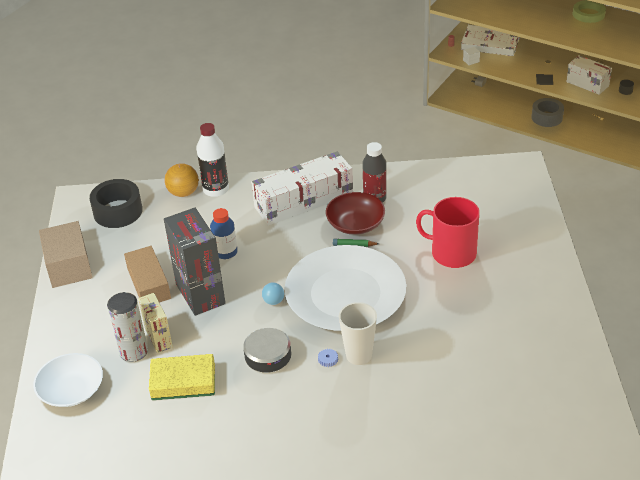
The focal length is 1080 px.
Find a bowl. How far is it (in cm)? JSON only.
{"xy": [355, 213], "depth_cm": 224.6}
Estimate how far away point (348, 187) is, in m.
2.278
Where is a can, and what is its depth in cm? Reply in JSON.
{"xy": [127, 326], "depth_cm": 190.8}
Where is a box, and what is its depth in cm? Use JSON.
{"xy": [195, 260], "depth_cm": 196.8}
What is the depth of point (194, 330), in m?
2.026
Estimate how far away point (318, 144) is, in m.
3.842
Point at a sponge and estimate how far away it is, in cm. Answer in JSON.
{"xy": [182, 377], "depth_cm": 190.1}
